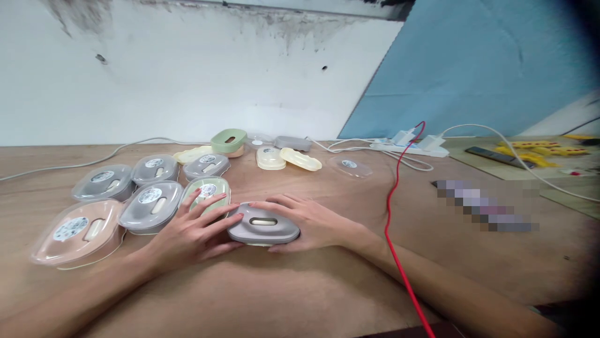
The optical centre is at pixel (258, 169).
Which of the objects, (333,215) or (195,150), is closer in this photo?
(333,215)

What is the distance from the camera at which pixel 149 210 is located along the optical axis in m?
0.306

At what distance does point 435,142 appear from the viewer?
523 mm

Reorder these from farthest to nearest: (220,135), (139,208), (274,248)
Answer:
(220,135), (139,208), (274,248)

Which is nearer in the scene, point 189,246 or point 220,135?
point 189,246

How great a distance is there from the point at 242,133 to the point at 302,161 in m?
0.225

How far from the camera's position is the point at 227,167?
439 mm

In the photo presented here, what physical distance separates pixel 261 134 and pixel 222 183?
0.318 m

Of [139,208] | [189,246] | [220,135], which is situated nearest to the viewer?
[189,246]

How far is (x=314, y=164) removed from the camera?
1.455 ft

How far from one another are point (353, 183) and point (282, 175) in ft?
0.626

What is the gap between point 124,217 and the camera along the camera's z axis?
0.907 ft

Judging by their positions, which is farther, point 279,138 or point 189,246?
point 279,138

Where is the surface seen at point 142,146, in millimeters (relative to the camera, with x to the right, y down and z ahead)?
(-429, -112, 547)

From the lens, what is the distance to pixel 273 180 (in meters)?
0.410

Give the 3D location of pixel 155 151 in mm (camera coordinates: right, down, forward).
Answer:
(-363, -86, 523)

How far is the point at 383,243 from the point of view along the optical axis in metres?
0.222

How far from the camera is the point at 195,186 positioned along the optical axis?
1.078 feet

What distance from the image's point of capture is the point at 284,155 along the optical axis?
436 millimetres

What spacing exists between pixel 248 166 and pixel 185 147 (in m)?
0.258

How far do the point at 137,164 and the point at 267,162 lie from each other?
1.157 feet

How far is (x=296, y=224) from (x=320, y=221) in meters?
0.038

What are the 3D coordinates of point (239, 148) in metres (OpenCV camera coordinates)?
(-0.062, -0.087, 0.464)
